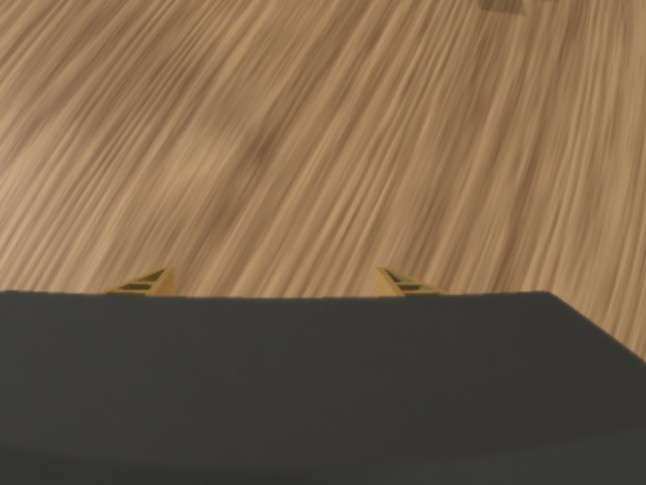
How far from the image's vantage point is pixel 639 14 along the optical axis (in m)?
0.24

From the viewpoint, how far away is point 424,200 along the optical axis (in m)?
0.21

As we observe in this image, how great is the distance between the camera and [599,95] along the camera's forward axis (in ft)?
0.73

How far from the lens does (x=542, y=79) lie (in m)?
0.23

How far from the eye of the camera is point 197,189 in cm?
22.2

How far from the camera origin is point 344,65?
0.24m

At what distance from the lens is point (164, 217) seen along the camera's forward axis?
219mm

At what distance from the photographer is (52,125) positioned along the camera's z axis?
245mm
